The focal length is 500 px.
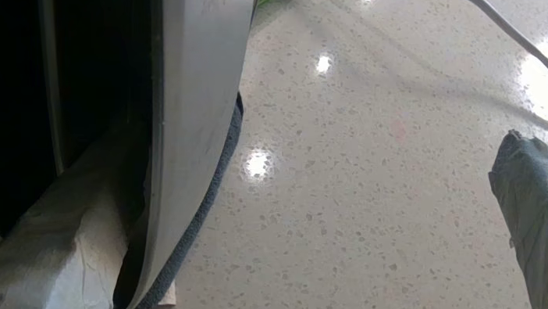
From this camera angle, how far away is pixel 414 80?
416 mm

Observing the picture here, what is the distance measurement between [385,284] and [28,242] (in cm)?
24.3

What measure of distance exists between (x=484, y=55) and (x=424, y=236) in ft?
0.721

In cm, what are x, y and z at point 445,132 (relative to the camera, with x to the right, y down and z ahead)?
(13.1, -1.7, 38.8)

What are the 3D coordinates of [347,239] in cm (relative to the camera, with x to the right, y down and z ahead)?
(4.5, 5.2, 30.5)

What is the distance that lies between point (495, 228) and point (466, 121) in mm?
97

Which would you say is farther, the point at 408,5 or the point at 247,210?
the point at 408,5

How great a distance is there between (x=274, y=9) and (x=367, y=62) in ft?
0.293

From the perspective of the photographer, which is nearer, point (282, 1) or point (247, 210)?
point (247, 210)

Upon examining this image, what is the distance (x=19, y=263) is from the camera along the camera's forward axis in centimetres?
8.0

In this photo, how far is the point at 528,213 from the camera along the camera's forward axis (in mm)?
108

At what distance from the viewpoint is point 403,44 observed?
44.1 centimetres

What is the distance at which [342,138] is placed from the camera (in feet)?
1.168

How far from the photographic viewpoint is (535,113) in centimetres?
43.1

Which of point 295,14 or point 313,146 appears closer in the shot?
point 313,146

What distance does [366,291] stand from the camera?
288mm

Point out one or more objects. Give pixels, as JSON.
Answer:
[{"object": "white cable", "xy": [482, 4]}, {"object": "curved silver strip", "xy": [197, 58]}]

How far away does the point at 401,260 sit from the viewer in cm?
30.7
